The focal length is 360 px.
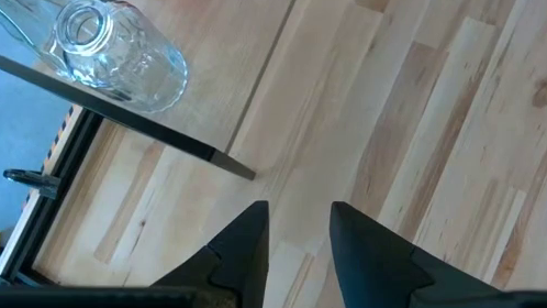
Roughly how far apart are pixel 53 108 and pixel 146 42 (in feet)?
4.768

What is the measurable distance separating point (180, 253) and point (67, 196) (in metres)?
0.169

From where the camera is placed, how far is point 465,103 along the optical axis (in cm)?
40.3

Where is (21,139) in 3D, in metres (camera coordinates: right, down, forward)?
(-1.026, -0.060, 1.429)

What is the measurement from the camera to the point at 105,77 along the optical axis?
0.725ft

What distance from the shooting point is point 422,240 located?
0.390 metres

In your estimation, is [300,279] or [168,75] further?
[300,279]

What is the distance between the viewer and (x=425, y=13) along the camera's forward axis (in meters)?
0.423

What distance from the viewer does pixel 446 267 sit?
6.7cm

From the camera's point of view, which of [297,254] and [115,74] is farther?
[297,254]

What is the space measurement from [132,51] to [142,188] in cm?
25.5

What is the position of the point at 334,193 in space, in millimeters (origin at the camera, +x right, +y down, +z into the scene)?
(70, 45, 410)

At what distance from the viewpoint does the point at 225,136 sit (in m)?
0.283

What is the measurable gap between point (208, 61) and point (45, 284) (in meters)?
0.352

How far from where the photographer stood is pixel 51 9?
243 millimetres

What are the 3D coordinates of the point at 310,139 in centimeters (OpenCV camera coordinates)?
(4.3, -1.7, 42.2)

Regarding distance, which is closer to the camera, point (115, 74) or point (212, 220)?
point (115, 74)

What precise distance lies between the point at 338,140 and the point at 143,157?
0.795 ft

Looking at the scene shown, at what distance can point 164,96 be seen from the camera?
0.276 m

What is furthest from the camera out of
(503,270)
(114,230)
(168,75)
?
(114,230)

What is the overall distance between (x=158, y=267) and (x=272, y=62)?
28.6 cm

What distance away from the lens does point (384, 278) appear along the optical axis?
2.71 inches

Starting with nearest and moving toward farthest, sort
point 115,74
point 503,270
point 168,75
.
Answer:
point 115,74 → point 168,75 → point 503,270
